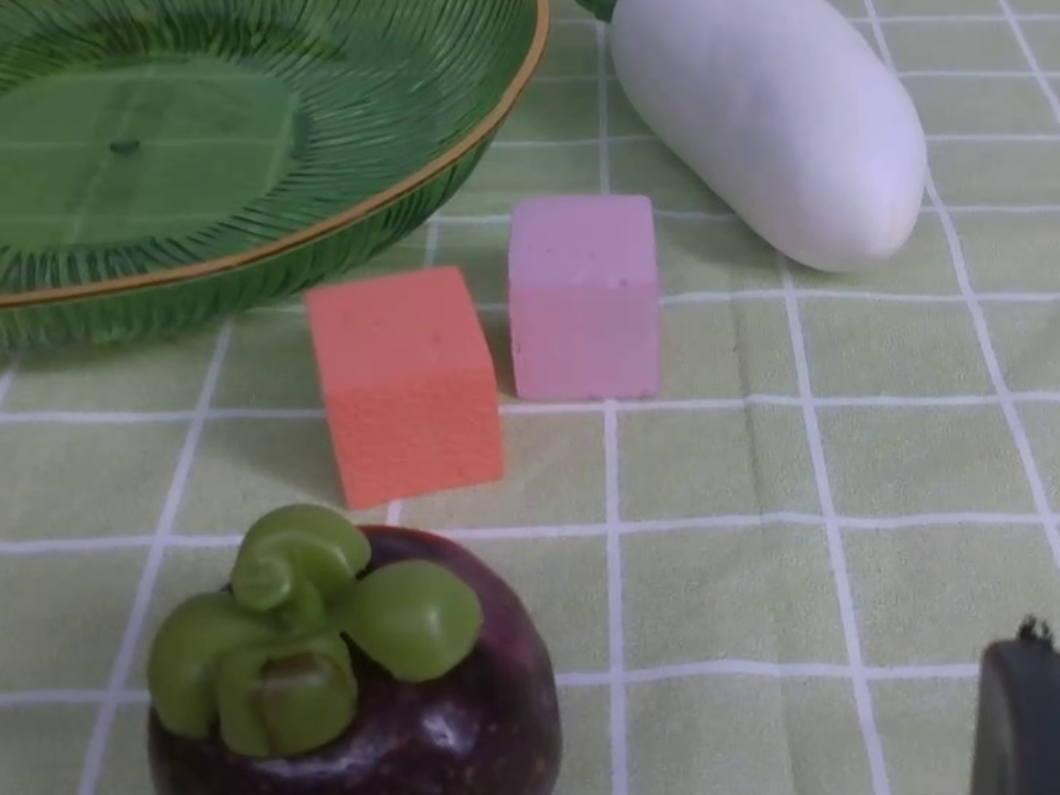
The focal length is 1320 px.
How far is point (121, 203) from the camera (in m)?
0.369
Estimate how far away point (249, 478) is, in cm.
29.6
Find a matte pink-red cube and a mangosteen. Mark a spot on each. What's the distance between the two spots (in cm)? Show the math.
Matte pink-red cube: at (580, 252), depth ~ 29.8 cm
Mangosteen: at (354, 689), depth ~ 19.2 cm
Offset across the image ~ 8.1 cm
Depth offset = 29.8 - 19.2 = 10.6 cm
Distance = sqrt(offset across the image**2 + depth offset**2) = sqrt(8.1**2 + 10.6**2) = 13.3 cm
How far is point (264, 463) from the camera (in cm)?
29.9
